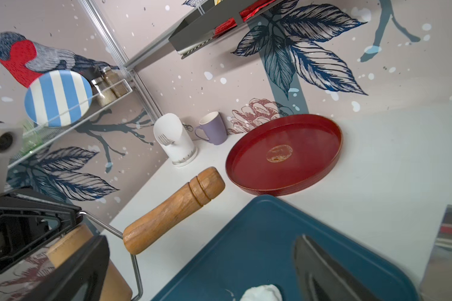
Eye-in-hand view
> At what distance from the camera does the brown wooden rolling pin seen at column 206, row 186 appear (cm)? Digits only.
19.8
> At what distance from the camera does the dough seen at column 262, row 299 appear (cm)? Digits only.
28.6
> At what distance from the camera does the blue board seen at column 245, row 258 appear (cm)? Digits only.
35.9
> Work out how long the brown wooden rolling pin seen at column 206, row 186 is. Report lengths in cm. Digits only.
11.5
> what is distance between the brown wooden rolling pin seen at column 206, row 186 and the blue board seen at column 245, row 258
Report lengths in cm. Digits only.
24.1
